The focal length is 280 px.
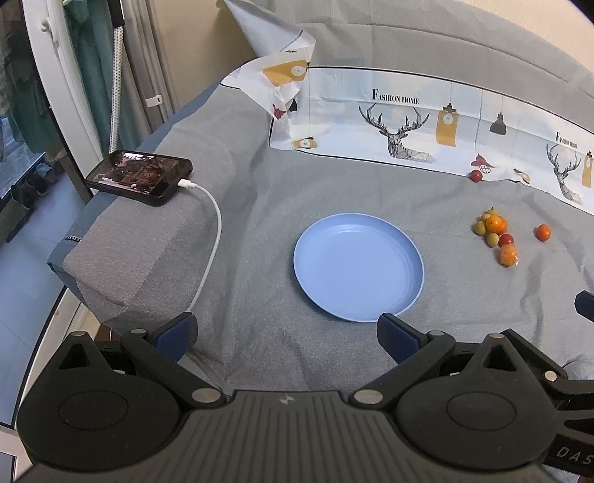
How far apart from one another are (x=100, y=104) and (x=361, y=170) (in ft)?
2.708

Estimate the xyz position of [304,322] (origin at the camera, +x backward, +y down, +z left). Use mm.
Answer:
(-355, 97, -20)

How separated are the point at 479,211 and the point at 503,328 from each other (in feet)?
0.881

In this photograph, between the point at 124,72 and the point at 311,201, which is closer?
the point at 311,201

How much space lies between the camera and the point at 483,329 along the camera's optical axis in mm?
326

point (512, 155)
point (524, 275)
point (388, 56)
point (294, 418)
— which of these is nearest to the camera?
point (294, 418)

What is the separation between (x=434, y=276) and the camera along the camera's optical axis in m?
0.394

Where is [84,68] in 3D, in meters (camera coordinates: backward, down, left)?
(-0.550, -0.573, 0.650)

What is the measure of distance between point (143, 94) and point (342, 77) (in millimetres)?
595

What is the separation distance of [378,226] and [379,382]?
40.4cm

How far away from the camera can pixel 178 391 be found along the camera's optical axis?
60 millimetres

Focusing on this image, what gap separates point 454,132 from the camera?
23.88 inches

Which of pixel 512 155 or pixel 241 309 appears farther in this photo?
pixel 512 155

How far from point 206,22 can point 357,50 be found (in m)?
0.535

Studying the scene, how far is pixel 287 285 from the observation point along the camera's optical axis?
39.4 cm

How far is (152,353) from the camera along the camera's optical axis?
3.04 inches

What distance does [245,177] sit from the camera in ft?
1.394

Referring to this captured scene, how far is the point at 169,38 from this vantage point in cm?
71.0

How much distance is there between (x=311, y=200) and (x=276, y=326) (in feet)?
0.832

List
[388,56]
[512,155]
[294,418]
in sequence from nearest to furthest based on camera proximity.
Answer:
[294,418], [388,56], [512,155]

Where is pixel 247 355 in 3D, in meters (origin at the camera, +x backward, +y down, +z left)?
(-0.332, 0.136, 0.053)

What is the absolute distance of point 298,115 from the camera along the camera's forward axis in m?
0.679

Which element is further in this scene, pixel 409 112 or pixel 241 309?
pixel 409 112
